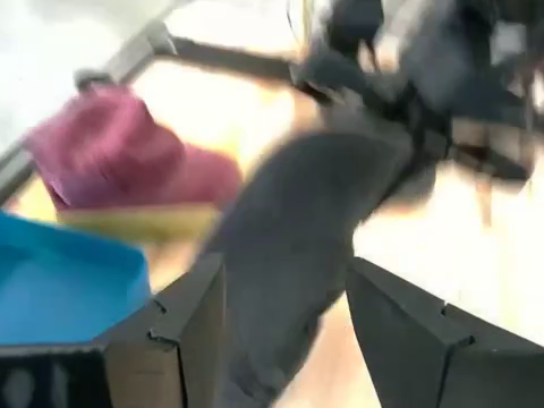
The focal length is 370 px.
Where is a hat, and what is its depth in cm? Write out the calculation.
Location: (113, 162)
Opposite edges: (132, 94), (134, 205)
Apparent size = sqrt((134 - 132)**2 + (205 - 94)**2) = 111 px
Actual size ~ 12.5 cm
Distance from the camera = focal length * actual size / apparent size = 370 * 12.5 / 111 = 41.7 cm
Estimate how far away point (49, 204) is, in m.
0.476
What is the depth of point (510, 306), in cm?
39.7
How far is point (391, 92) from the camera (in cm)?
25.0
